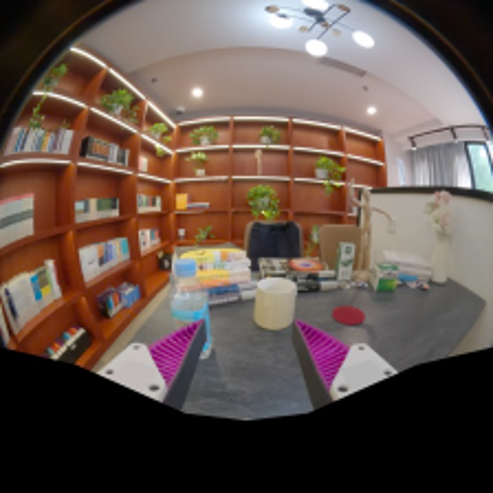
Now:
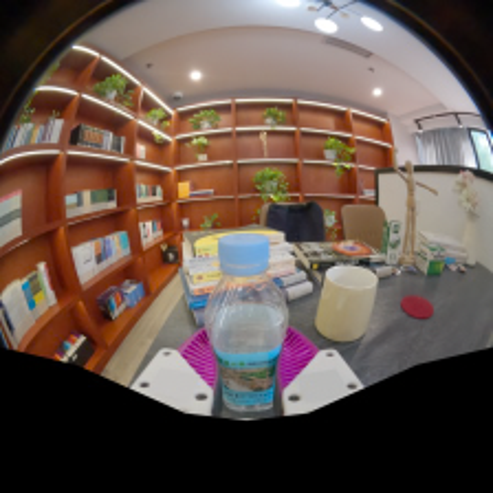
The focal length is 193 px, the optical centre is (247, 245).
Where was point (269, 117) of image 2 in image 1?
[265, 136]
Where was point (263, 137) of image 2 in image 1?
[257, 155]
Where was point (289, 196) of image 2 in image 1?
[279, 212]
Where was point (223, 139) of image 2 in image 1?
[220, 155]
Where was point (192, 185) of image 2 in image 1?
[189, 198]
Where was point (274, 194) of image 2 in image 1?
[265, 210]
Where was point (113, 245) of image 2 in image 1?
[114, 249]
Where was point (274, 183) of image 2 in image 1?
[265, 200]
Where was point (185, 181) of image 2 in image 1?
[183, 194]
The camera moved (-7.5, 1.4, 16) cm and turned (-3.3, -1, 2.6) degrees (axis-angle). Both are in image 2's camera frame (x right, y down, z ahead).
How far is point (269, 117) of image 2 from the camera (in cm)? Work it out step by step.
In image 1: (265, 136)
Lens distortion: too large to triangulate
Depth ≈ 203.5 cm
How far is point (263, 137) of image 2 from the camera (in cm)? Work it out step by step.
In image 1: (257, 155)
Lens distortion: too large to triangulate
Depth ≈ 214.4 cm
